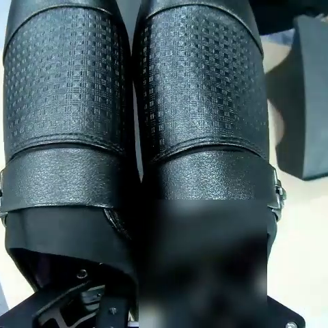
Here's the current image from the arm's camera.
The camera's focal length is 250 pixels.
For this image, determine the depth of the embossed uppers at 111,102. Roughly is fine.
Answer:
10 centimeters.
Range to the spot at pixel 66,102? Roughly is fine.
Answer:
9 centimeters.
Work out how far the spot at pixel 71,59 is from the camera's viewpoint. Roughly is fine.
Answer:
10 centimeters.
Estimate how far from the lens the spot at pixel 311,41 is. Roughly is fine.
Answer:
29 centimeters.
